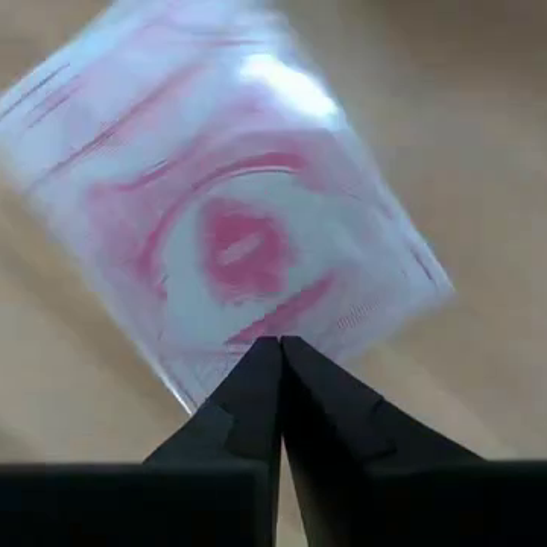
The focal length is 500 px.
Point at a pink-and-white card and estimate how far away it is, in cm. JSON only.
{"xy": [170, 139], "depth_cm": 12.0}
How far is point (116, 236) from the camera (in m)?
0.127
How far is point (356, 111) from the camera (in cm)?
12.1
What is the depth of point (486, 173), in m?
0.121
